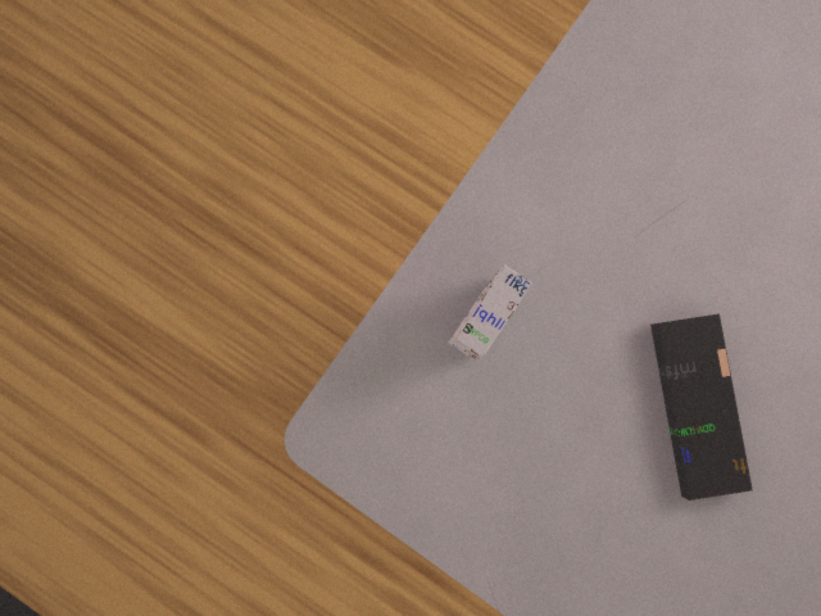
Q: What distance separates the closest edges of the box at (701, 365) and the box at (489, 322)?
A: 74 mm.
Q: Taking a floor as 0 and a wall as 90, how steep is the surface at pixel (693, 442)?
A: 0°.
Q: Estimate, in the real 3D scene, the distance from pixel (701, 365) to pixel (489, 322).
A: 124 mm.
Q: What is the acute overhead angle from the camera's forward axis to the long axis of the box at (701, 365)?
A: 8°.
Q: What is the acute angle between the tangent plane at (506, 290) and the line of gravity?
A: 90°.
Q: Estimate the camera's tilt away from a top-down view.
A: 4°.
